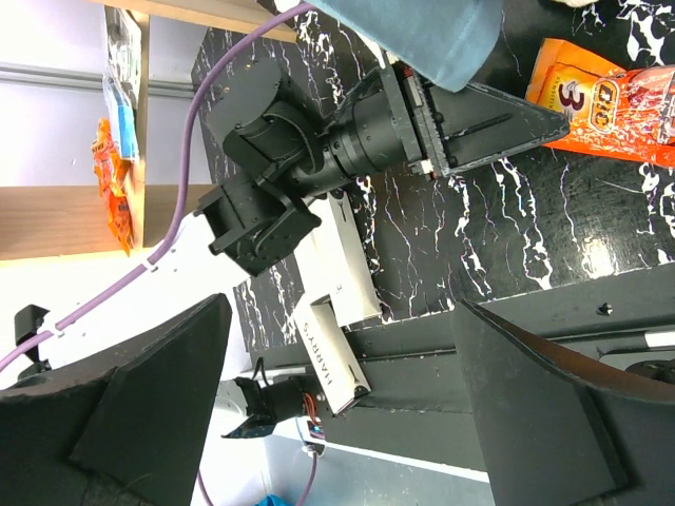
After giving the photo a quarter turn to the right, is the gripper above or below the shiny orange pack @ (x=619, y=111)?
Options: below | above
above
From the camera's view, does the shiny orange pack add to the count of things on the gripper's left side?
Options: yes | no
no
